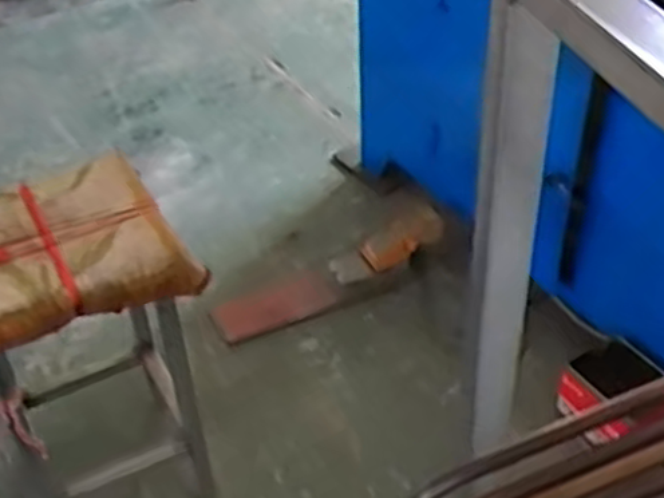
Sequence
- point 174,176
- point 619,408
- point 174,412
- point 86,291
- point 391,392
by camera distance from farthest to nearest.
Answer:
1. point 174,176
2. point 391,392
3. point 174,412
4. point 86,291
5. point 619,408

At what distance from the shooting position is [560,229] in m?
1.66

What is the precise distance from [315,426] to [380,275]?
16.24 inches

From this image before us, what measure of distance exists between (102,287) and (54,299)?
0.228 ft

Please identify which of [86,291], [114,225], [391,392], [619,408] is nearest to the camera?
[619,408]

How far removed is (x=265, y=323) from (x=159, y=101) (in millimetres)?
955

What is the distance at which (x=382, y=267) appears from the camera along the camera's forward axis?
2062 millimetres

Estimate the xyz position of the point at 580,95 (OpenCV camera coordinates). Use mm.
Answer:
(412, -255, 1459)

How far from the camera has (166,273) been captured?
1.25 metres

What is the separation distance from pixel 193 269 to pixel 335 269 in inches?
30.30

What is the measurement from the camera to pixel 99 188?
140.4 centimetres

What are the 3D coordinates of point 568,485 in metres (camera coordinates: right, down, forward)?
(0.114, 0.114, 0.422)

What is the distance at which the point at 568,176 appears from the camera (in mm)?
1576

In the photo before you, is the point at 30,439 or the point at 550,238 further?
the point at 550,238

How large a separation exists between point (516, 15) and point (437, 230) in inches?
50.26

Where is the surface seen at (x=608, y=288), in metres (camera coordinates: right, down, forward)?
(0.531, 0.076, 1.688)

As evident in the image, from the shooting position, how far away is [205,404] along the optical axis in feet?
6.50

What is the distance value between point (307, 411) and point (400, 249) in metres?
0.49

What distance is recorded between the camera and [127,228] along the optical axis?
52.22 inches

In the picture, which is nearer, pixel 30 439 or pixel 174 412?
pixel 30 439

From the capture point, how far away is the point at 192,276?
1259mm

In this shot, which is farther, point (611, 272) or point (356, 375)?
point (356, 375)

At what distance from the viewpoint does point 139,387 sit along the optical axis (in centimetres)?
169.8
